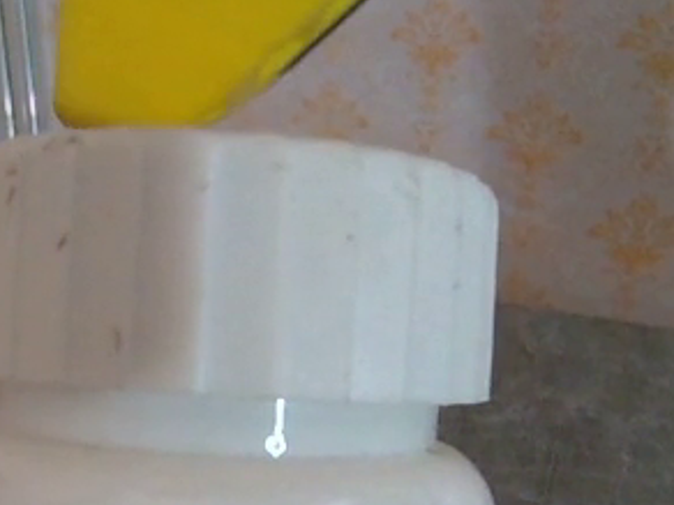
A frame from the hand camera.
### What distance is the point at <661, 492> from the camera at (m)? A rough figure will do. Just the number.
0.43

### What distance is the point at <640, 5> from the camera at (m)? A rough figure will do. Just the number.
0.60

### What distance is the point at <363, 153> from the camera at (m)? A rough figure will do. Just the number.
0.05

